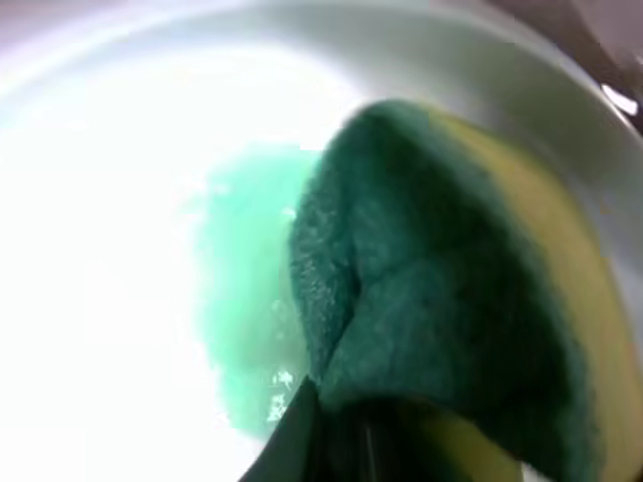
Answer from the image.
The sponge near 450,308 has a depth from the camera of 75 mm.
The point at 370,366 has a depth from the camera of 76 mm.
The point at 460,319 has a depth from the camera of 75 mm.
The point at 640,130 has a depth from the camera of 105 mm.
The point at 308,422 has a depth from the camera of 70 mm.
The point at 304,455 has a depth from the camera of 62 mm.
